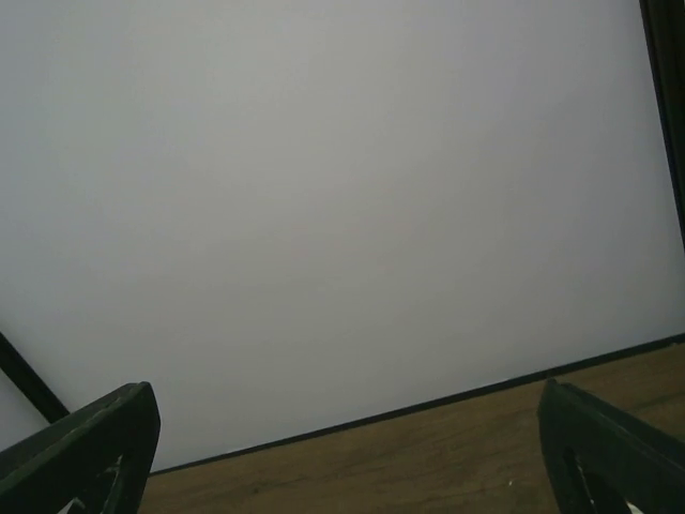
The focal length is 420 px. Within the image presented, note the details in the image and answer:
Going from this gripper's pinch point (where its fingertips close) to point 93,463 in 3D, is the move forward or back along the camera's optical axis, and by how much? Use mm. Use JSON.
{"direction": "back", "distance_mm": 23}

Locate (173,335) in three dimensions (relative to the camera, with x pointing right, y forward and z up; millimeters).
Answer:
(-311, 776, -147)

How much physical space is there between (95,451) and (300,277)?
0.621 meters

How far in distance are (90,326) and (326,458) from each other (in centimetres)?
51.1

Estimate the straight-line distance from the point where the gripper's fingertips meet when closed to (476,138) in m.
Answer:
0.550

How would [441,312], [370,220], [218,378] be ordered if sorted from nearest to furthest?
[370,220], [441,312], [218,378]

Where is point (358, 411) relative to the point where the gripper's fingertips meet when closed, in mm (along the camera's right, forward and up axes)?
(32, 693, -258)

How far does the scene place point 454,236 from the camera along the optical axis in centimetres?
63.2

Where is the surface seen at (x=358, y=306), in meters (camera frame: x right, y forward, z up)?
(0.029, 0.700, -0.083)

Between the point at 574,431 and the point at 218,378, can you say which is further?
the point at 218,378

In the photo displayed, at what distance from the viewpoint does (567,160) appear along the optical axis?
56.9 cm

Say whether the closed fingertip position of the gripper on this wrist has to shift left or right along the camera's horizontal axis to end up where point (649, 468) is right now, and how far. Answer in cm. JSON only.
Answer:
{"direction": "right", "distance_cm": 4.4}

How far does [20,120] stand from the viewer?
65.0 centimetres

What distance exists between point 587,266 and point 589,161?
0.159 meters

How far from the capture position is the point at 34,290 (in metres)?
0.780

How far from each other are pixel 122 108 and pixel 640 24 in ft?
2.300

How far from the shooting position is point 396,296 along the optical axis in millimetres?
684

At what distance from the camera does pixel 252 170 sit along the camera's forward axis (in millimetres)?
632

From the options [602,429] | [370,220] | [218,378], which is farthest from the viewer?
[218,378]

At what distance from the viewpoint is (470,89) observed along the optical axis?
0.550 meters

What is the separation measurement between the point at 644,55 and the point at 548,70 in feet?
0.365

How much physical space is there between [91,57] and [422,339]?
0.668 metres

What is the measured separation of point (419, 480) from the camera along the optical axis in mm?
602

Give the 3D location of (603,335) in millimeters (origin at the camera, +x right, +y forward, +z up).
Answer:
(421, 663, -126)

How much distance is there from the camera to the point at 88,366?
0.839m

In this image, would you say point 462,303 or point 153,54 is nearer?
point 153,54

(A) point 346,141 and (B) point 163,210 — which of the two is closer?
(A) point 346,141
